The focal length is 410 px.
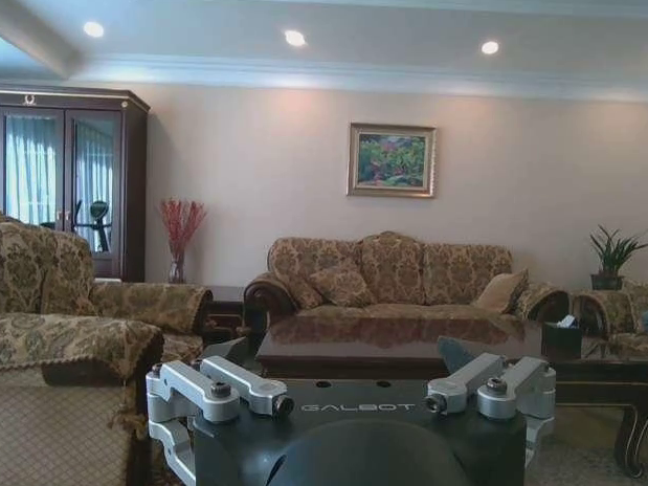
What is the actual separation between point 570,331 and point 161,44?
3.563m

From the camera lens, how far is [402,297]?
342.2cm

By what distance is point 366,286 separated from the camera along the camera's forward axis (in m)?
3.394

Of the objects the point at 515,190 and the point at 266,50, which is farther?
the point at 515,190

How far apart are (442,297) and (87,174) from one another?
3.045 metres

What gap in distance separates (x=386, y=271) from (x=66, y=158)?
8.901 feet

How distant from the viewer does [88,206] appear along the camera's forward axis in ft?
10.814

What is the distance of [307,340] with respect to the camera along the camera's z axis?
1869 millimetres

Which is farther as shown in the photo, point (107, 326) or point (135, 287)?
point (135, 287)

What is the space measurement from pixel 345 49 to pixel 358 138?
739 mm

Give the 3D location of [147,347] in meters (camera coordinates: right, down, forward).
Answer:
(-0.599, 0.353, 1.386)

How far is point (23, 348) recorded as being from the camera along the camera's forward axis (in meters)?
1.271

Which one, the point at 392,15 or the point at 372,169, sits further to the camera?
the point at 372,169

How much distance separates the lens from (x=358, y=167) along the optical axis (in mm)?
3746

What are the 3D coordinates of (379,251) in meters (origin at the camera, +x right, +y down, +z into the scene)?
(0.470, 0.077, 3.496)

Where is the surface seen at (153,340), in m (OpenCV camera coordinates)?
(-0.598, 0.344, 1.437)

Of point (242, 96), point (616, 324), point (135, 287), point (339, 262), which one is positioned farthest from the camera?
point (242, 96)

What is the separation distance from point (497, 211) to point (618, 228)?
3.837 ft

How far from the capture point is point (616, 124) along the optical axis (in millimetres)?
3843

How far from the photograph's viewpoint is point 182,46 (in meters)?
3.457

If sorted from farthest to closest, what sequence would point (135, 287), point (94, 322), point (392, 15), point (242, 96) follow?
1. point (242, 96)
2. point (392, 15)
3. point (135, 287)
4. point (94, 322)

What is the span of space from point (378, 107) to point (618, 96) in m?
2.248

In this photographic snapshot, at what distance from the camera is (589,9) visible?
2.771m
